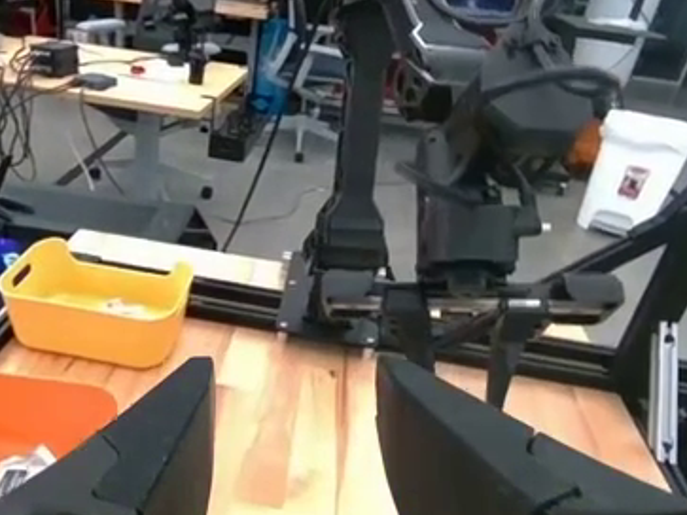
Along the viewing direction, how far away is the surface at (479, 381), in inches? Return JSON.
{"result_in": 29.9}
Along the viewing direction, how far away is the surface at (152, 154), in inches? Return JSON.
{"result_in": 93.1}
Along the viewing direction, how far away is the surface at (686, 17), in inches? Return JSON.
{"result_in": 190.0}
